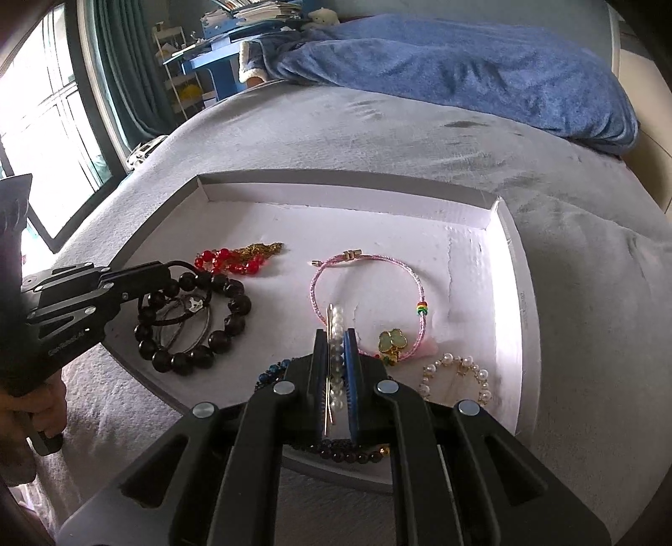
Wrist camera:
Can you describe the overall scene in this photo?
A shallow white tray holding beaded bracelets and other small accessories sits on a grey cloth surface that looks like a bed. Black grippers reach in from the bottom and the left, and a hand is visible at the left edge. In the background there are a blue fabric bundle, a teal curtain, a bright window and a blue desk with items piled on it.
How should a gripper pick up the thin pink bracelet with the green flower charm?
Pinch the band gently and lift slowly so that the charm isn't pulled or snagged.
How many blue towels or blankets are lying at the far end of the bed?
Just one.
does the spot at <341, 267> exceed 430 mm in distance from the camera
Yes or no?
no
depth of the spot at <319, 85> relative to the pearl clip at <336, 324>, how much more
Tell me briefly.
Close to 552 mm.
